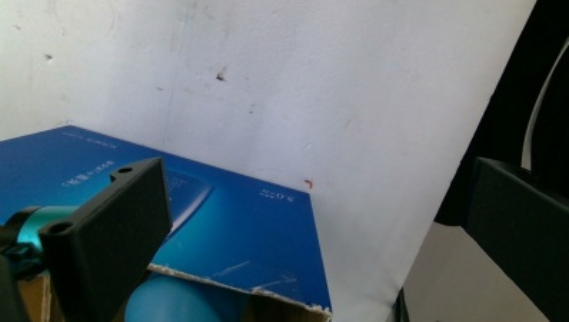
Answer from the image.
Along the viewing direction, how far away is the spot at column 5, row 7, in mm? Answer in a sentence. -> The range from the camera to the spot at column 5, row 7 is 270 millimetres.
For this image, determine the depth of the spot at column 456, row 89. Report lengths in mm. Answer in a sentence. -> The scene depth at the spot at column 456, row 89 is 297 millimetres.
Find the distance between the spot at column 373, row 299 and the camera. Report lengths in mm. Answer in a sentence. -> Judging by eye, the spot at column 373, row 299 is 366 millimetres from the camera.
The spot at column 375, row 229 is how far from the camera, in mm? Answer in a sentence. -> The spot at column 375, row 229 sits 339 millimetres from the camera.
